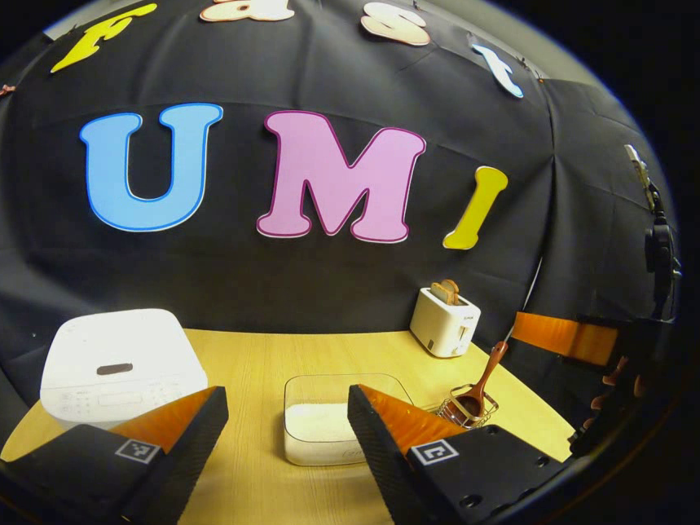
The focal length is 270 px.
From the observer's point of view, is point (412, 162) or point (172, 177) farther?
point (412, 162)

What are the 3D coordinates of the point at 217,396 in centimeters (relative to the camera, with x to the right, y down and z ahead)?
(-6.5, 8.0, 10.5)

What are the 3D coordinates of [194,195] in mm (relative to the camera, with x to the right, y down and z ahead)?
(-301, -160, 438)

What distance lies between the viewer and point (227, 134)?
408 mm

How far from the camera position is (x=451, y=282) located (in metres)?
0.728

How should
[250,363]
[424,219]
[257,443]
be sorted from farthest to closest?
[424,219], [250,363], [257,443]

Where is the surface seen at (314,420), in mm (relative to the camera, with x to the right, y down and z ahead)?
(-45, 305, 369)

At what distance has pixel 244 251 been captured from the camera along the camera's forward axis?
0.534 meters

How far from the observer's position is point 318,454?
0.854 ft

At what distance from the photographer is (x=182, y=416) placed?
0.255ft

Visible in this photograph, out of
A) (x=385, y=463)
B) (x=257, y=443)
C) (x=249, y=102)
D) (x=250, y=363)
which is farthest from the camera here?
(x=250, y=363)

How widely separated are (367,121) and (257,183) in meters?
0.275

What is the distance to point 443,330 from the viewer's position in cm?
65.8

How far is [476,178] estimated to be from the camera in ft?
2.005

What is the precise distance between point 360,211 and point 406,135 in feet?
0.739

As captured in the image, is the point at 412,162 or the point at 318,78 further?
the point at 412,162

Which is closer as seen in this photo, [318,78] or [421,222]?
[318,78]

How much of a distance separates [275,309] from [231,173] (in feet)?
1.284

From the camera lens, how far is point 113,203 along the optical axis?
0.371 meters

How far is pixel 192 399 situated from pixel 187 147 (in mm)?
503

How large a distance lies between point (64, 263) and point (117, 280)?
18.3 cm

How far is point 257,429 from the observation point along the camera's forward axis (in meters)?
0.349

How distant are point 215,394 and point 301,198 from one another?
1.531 ft
